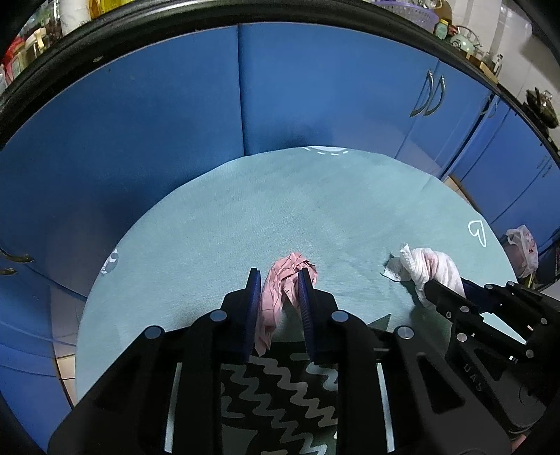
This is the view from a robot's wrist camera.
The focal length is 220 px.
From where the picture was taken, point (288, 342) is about 137 mm away.
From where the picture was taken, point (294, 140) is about 258 mm away.
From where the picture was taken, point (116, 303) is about 138 mm away.
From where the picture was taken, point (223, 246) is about 173 mm away.
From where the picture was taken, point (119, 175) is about 165 mm away.
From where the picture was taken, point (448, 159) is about 771 mm away.
